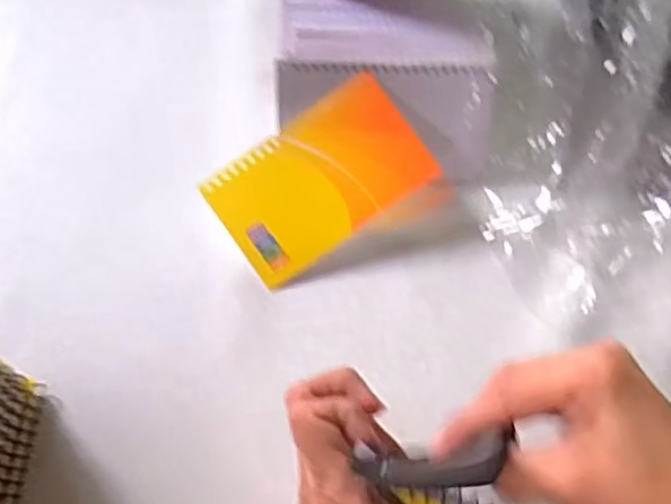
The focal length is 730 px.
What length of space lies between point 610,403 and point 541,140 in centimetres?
22.5

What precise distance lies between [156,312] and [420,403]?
0.163 m

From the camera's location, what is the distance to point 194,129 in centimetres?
52.8

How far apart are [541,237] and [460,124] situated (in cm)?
8.8

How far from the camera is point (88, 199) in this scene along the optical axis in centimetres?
48.7

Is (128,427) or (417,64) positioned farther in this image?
(417,64)

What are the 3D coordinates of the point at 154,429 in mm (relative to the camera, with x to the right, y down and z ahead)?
(-96, 94, 387)

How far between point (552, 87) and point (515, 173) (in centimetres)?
5.9

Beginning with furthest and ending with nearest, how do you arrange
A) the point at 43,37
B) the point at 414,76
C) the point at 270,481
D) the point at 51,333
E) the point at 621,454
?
the point at 43,37 → the point at 414,76 → the point at 51,333 → the point at 270,481 → the point at 621,454

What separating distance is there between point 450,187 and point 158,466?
24.1 centimetres

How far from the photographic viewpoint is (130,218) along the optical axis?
48.6cm

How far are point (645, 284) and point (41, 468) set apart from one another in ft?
1.181

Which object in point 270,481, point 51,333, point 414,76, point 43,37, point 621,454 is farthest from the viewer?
point 43,37

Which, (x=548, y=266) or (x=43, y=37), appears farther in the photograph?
(x=43, y=37)

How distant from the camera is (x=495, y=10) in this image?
1.605ft

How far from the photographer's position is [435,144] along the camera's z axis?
0.468 metres

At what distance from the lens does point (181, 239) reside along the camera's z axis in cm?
47.3

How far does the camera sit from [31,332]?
413 millimetres

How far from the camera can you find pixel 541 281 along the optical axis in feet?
1.467

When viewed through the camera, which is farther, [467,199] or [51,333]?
[467,199]

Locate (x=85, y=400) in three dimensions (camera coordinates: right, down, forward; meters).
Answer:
(-0.135, 0.080, 0.393)

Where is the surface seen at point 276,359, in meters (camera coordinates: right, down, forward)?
(-0.033, 0.061, 0.411)

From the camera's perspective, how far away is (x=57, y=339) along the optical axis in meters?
0.414
